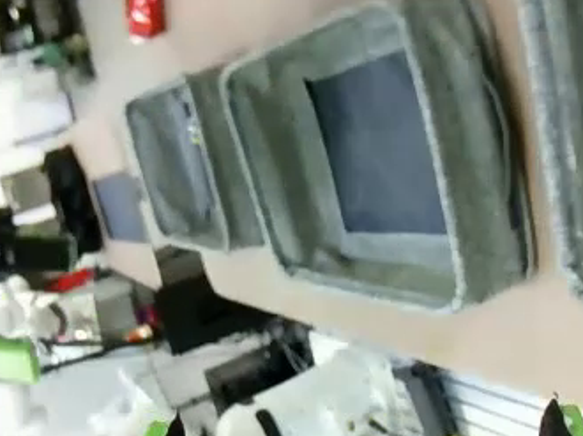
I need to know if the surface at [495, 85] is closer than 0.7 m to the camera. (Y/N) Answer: Y
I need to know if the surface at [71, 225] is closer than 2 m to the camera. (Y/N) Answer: N
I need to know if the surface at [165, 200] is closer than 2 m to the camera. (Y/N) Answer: Y
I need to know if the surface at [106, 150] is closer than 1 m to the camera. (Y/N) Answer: N
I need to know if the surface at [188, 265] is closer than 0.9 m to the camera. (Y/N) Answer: N
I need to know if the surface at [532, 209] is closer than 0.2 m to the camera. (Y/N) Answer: N
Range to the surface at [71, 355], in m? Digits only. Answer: 2.07
